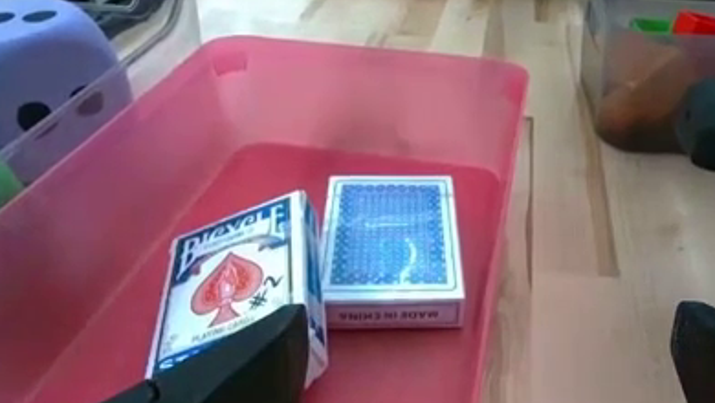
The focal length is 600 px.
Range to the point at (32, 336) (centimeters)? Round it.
25 centimeters
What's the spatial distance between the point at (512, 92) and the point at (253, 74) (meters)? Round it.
0.15 meters
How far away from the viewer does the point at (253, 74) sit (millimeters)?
367 millimeters
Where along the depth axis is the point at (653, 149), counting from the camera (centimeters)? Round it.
36 centimeters
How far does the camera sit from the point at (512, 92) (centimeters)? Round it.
32 centimeters
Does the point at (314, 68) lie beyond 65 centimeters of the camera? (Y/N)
N
